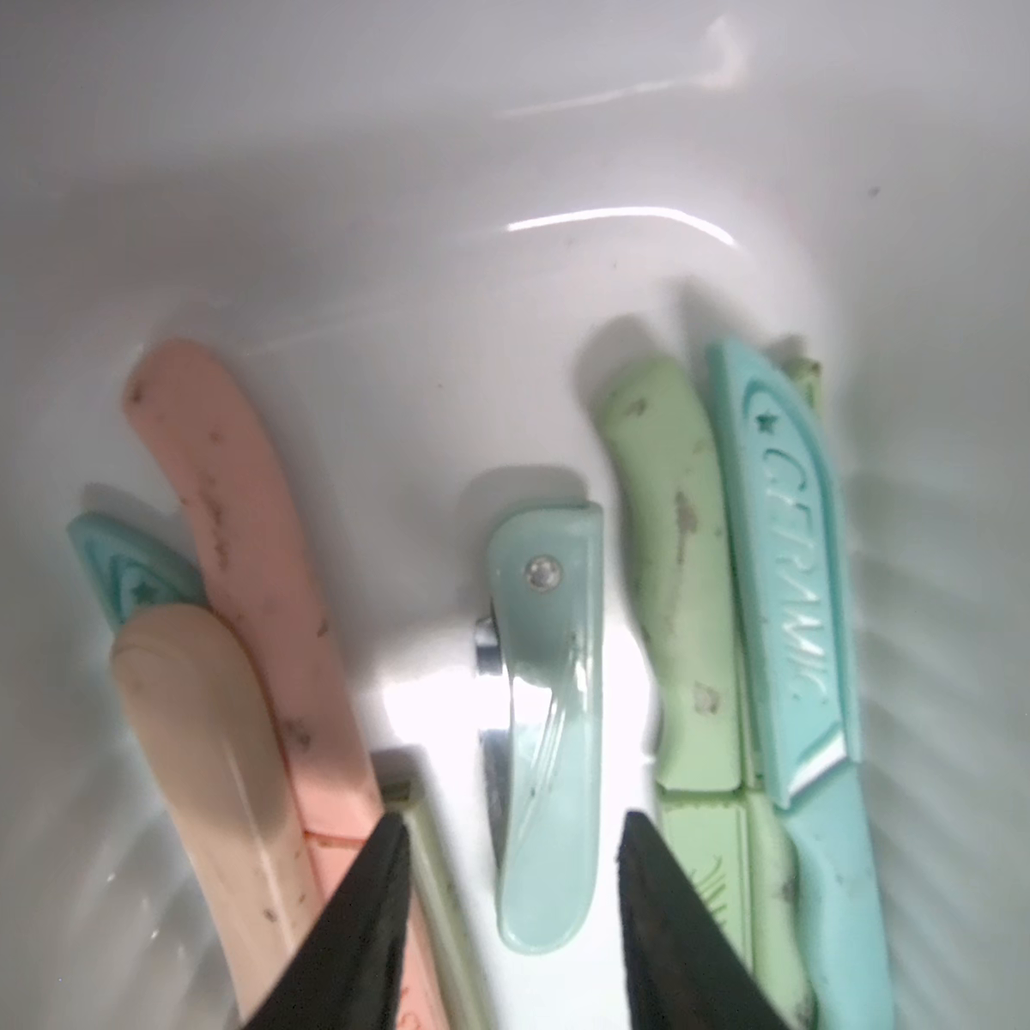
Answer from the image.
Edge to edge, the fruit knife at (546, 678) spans twenty millimetres.
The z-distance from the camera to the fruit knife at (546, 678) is one hundred fifteen millimetres.
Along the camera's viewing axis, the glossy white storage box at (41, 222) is eighty-nine millimetres out.
